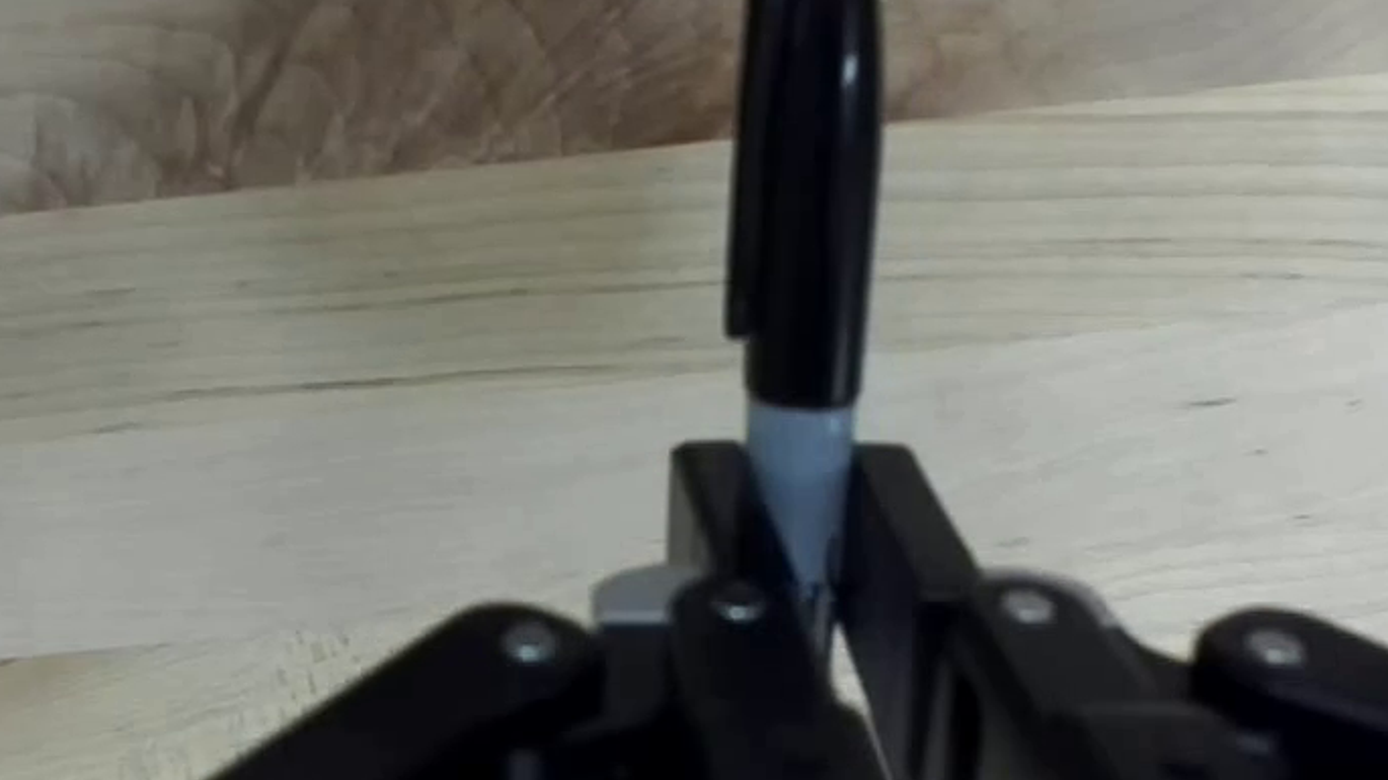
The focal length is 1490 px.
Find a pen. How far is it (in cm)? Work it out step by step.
Position in the image: (807, 154)
Opposite edges: (726, 276), (867, 284)
Size in the image = √((867 − 726)² + (284 − 276)²) = 141 px
True size ≈ 1.5 cm
Depth = focal length × true size ÷ size in the image = 1490 × 1.5 ÷ 141 = 15.9 cm
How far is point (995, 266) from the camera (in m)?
0.28
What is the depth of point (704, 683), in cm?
11.3
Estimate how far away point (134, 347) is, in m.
0.28
